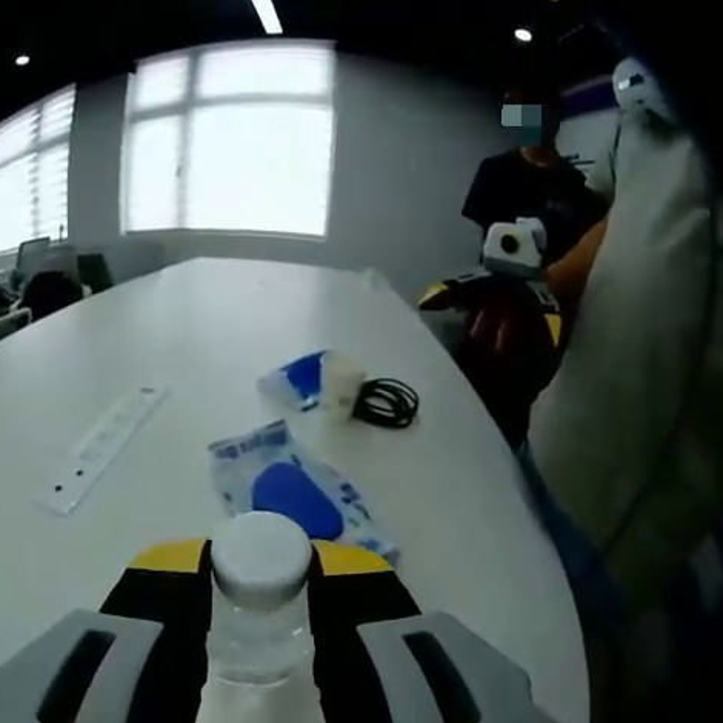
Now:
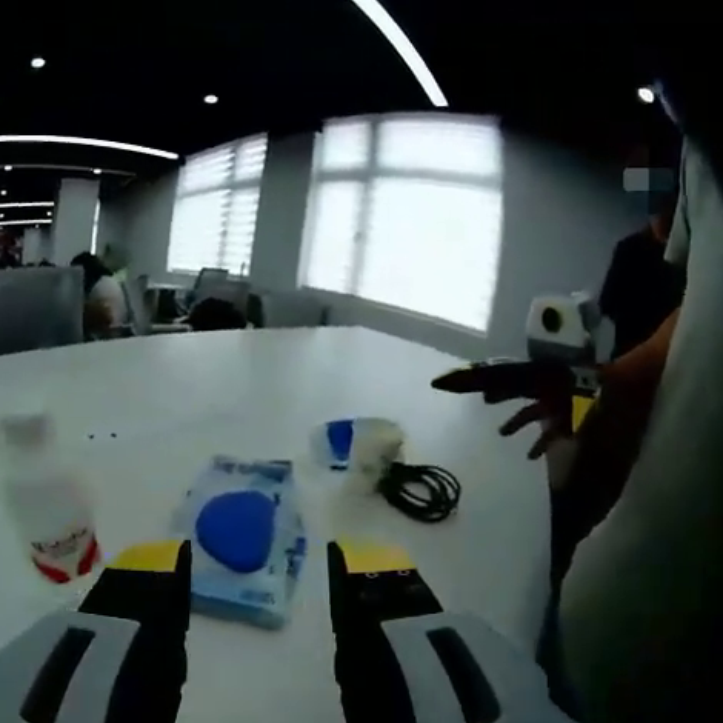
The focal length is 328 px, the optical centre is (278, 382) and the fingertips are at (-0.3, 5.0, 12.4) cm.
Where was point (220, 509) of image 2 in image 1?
[268, 495]
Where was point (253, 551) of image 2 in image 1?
[327, 516]
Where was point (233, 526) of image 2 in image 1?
[292, 504]
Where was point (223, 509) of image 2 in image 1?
[270, 493]
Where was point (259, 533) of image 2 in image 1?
[316, 498]
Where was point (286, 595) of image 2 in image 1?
[381, 535]
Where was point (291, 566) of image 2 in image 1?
[362, 511]
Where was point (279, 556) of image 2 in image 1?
[345, 508]
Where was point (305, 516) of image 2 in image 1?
[327, 463]
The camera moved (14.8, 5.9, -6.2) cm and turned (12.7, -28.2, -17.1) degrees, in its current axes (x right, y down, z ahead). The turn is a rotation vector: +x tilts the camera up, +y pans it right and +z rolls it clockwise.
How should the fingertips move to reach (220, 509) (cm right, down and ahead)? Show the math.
Match in image 1: (268, 495)
Lens distortion: small
With the camera's turn undone = (268, 495) rotated by (-12.7, 28.2, 17.1) degrees = (393, 617)
Shift in x = 393 - 220 = 173 px
Pixels from centre = 393 - 278 = 115 px
Depth = (focal length * move right - pixels from centre * move ahead) / shift = (328 * 14.8 - 115 * (-6.2)) / 173 = (4854.4 - (-713)) / 173 = 5567.4 / 173 = 32.2 cm
Right of the camera ≈ -6.0 cm
Down from the camera ≈ 13.3 cm
From the fingertips = (right, down, depth) - fingertips = (-6.0, 13.3, 32.2) - (-0.3, 5.0, 12.4) = (-5.7, 8.3, 19.8) cm
Would the fingertips close on that exact spot? no
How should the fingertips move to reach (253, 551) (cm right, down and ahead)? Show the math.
Match in image 1: (327, 516)
Lens distortion: significant, but it mostly cancels in the depth
With the camera's turn undone = (327, 516) rotated by (-12.7, 28.2, 17.1) degrees = (466, 694)
Shift in x = 466 - 253 = 213 px
Pixels from centre = 466 - 278 = 188 px
Depth = (focal length * move right - pixels from centre * move ahead) / shift = (328 * 14.8 - 188 * (-6.2)) / 213 = (4854.4 - (-1165.6)) / 213 = 6020 / 213 = 28.3 cm
Right of the camera ≈ -2.4 cm
Down from the camera ≈ 16.1 cm
From the fingertips = (right, down, depth) - fingertips = (-2.4, 16.1, 28.3) - (-0.3, 5.0, 12.4) = (-2.1, 11.1, 15.9) cm
Would the fingertips close on that exact spot? no
